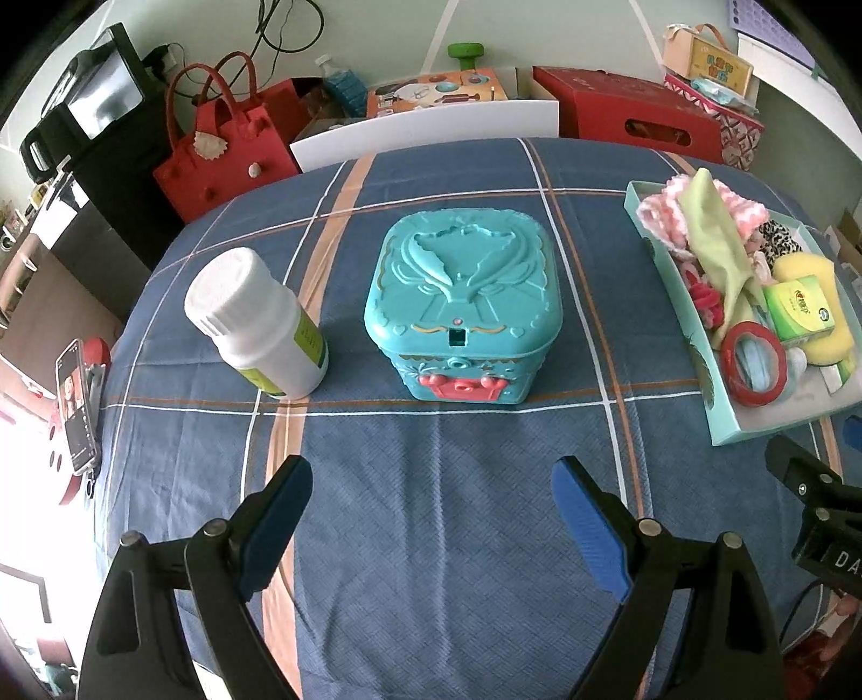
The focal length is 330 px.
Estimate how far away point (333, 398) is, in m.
0.212
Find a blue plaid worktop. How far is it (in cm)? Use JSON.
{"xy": [431, 539], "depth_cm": 15.9}
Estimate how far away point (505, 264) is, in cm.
12.8
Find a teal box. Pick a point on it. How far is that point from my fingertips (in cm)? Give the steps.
Where the fingertips would meet: pixel (428, 456), depth ≈ 13.1 cm
Teal box: pixel (464, 302), depth ≈ 12.5 cm
Ahead = object depth − fingertip depth = 12.5 − 13.1 = -0.6 cm
Right of the fingertips ≈ 1.4 cm
Down from the fingertips ≈ -6.1 cm
Straight-line distance = √(ahead² + right² + down²) = √((-0.6)² + 1.4² + (-6.1)²) = 6.3 cm
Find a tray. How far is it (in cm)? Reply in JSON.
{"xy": [679, 302], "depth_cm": 18.0}
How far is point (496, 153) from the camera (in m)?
0.326
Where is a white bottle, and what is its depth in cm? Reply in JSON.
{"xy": [257, 323], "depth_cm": 15.6}
